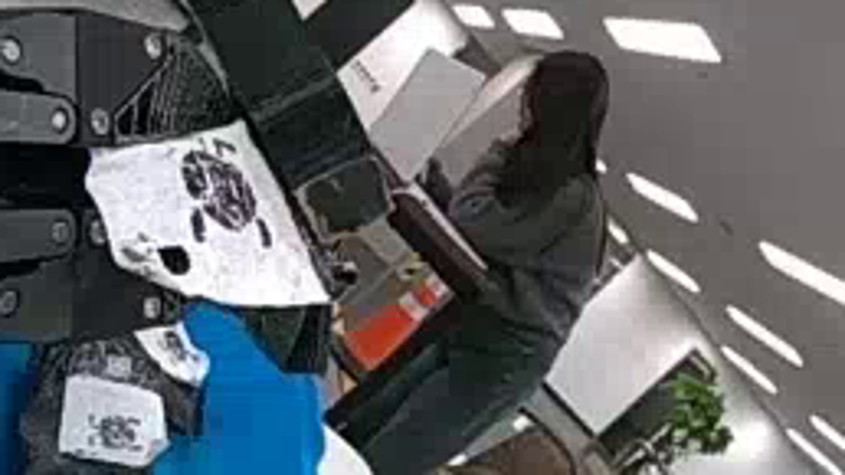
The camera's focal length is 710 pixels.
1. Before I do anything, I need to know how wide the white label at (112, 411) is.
5.2cm.
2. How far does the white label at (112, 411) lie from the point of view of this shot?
38.9cm.
